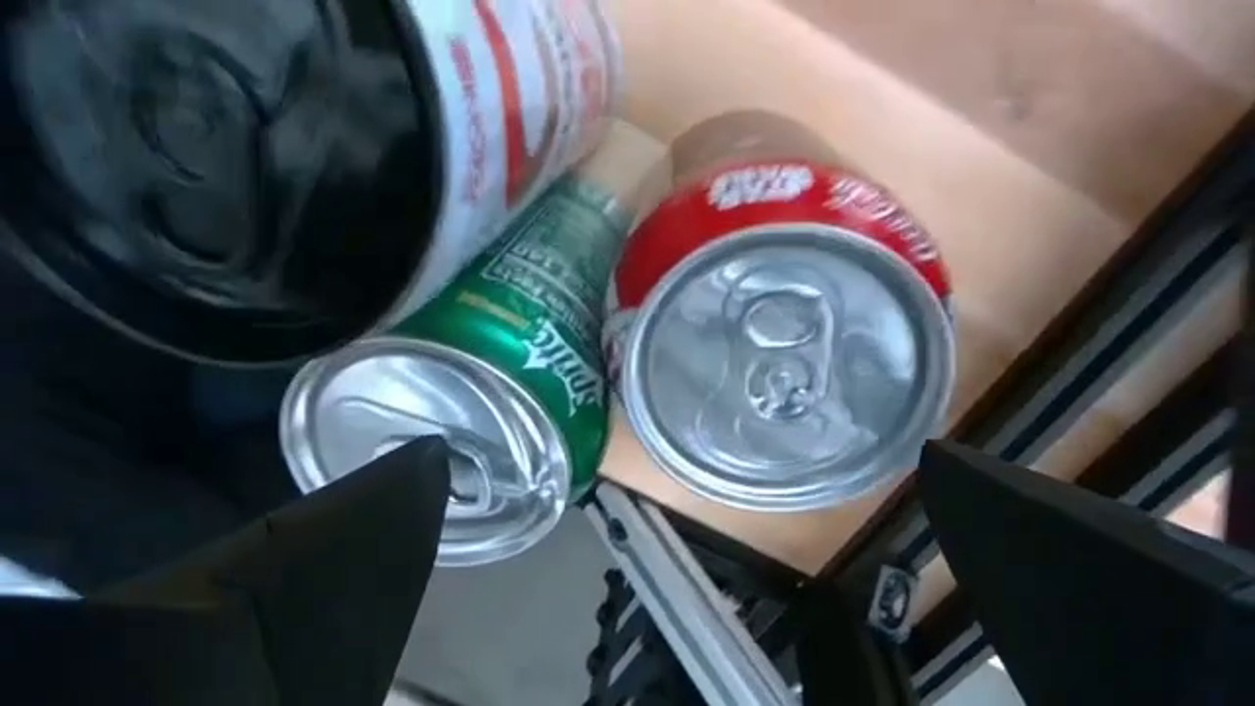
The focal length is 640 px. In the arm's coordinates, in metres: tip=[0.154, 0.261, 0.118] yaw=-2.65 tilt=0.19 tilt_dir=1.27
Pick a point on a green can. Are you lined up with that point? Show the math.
Green can: at (481, 375)
Where the gripper would land: (704, 431)
Gap right in the picture ≈ -0.040 m
Gap up in the picture ≈ 0.009 m
Picture right, in the arm's axes = (cos(yaw), sin(yaw)) = (cos(-2.65), sin(-2.65)) = (-0.882, -0.472)
Picture up, in the arm's axes = (-sin(yaw), cos(yaw)) = (0.472, -0.882)
Move = gap right × picture right + gap up × picture up = -0.040 × (-0.882, -0.472) + 0.009 × (0.472, -0.882) = (0.040, 0.011) m
Target = tip + move = (0.154, 0.261) + (0.040, 0.011) = (0.194, 0.272) m
Distance to move = √(0.040² + 0.011²) = 0.041 m
Lined up (within 0.02 m)? 0.041 ≥ 0.02, so no
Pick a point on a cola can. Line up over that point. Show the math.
Cola can: at (777, 340)
Where the gripper would land: (704, 431)
Gap right in the picture ≈ 0.011 m
Gap up in the picture ≈ 0.018 m
Picture right, in the arm's axes = (cos(yaw), sin(yaw)) = (cos(-2.65), sin(-2.65)) = (-0.882, -0.472)
Picture up, in the arm's axes = (-sin(yaw), cos(yaw)) = (0.472, -0.882)
Move = gap right × picture right + gap up × picture up = 0.011 × (-0.882, -0.472) + 0.018 × (0.472, -0.882) = (-0.001, -0.021) m
Target = tip + move = (0.154, 0.261) + (-0.001, -0.021) = (0.153, 0.240) m
Distance to move = √((-0.001)² + (-0.021)²) = 0.021 m
Lined up before the move (within 0.02 m)? 0.021 ≥ 0.02, so no
